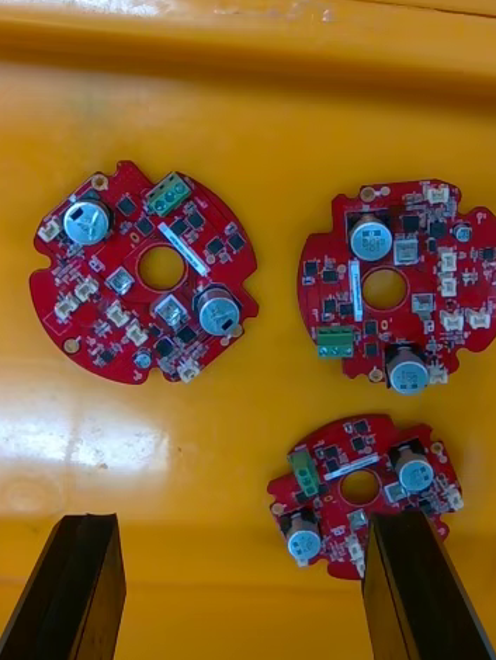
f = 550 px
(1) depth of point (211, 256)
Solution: 23.0 cm
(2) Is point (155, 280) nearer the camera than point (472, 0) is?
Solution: no
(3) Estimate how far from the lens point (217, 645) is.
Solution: 29.4 cm
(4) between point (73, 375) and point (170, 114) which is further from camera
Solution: point (73, 375)
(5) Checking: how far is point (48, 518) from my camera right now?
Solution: 29.3 cm
